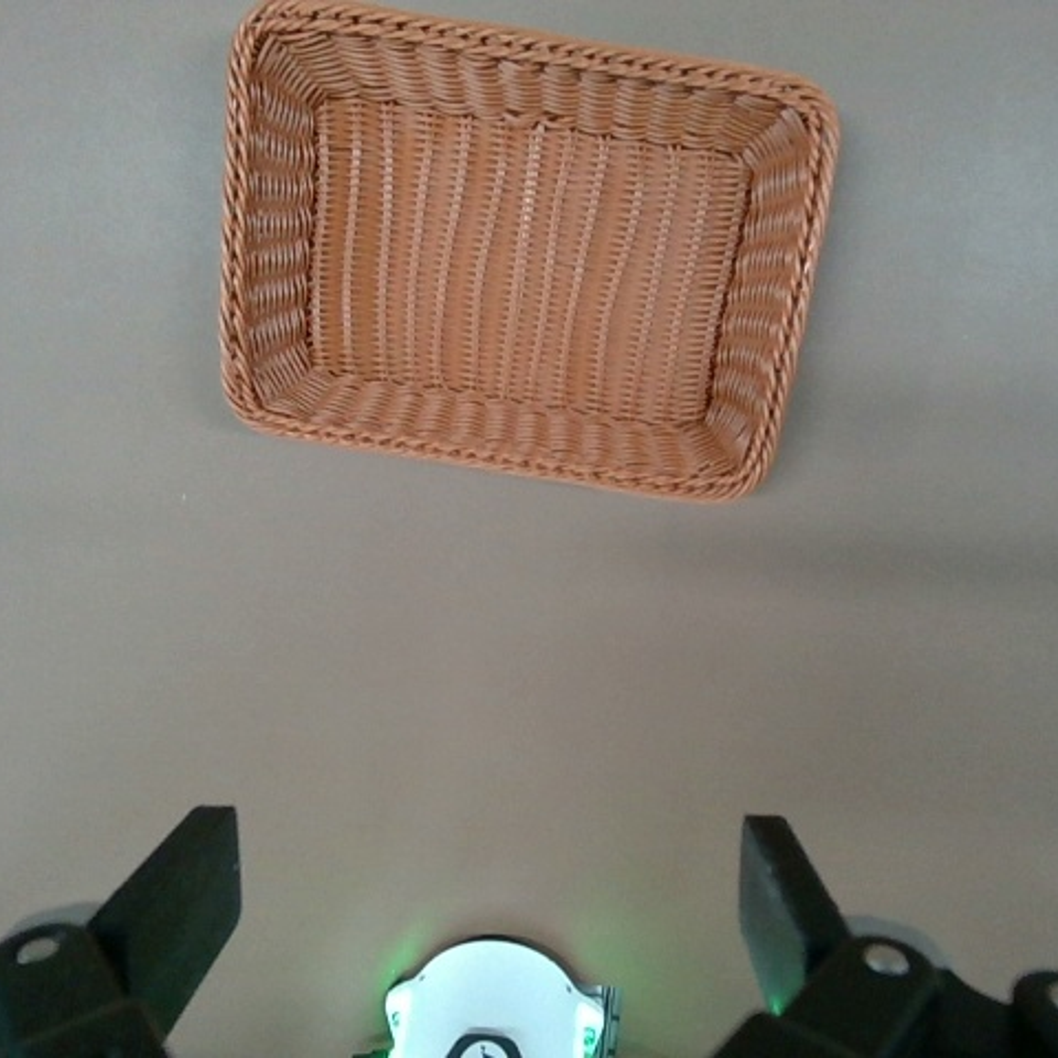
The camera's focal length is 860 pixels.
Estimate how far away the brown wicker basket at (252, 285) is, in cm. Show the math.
Physical size ≈ 34.7 cm
Edge pixels: (224, 204), (809, 298)
Size in the image = √((809 − 224)² + (298 − 204)²) = 593 px
Depth = focal length × physical size / size in the image = 860 × 34.7 / 593 = 50.3 cm
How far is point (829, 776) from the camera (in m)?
0.65
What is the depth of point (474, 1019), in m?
0.66
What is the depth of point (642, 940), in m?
0.70
